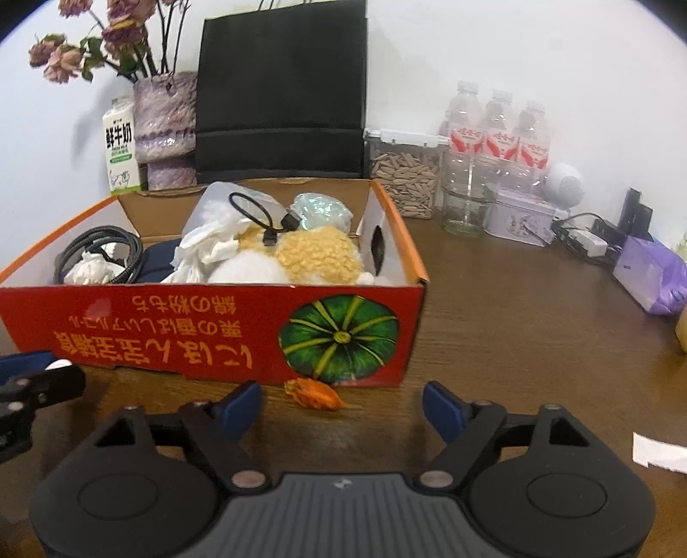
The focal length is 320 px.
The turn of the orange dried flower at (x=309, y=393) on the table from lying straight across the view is 19°.
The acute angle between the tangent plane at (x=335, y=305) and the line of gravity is 1°.
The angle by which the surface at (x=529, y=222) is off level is 84°.
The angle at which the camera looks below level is 30°.
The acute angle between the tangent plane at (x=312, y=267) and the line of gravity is 32°.
